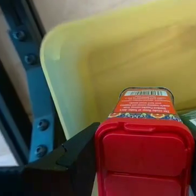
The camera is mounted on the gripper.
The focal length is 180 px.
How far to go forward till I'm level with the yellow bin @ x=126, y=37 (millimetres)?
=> The yellow bin @ x=126, y=37 is 74 millimetres ahead.
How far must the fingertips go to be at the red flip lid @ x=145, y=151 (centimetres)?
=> I estimate 3.1 centimetres.
